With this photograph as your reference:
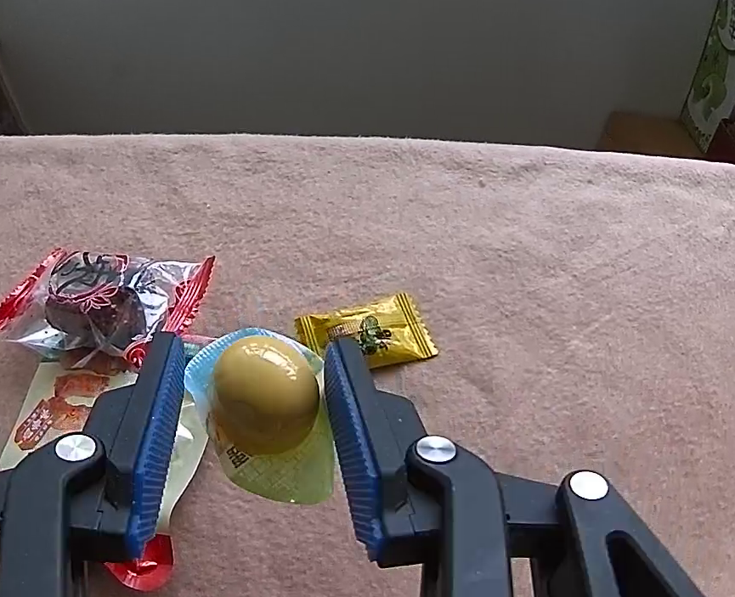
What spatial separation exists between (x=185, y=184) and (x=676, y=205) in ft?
0.855

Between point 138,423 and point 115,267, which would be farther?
point 115,267

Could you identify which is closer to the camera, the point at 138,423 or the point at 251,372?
the point at 138,423

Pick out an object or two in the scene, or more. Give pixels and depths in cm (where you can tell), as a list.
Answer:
- yellow sachet (370, 330)
- yellow jelly cup (267, 397): 10.7 cm

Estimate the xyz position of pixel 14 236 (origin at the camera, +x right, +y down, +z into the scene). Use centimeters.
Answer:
(-17.1, -2.6, 21.4)

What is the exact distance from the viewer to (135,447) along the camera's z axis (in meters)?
0.076

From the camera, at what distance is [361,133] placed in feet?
2.508

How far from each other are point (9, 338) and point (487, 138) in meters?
0.735

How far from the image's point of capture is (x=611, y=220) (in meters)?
0.239

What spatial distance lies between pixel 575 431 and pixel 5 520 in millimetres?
177

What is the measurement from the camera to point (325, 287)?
0.692 feet

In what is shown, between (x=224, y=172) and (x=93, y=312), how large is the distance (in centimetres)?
11.2

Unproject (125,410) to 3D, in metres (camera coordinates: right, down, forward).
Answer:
(-0.043, 0.022, 0.087)

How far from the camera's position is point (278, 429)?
0.109 meters

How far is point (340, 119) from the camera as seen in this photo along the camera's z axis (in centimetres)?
74.2

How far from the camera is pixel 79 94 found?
27.07 inches

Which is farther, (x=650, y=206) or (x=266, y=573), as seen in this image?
(x=650, y=206)

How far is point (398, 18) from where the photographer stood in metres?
0.612
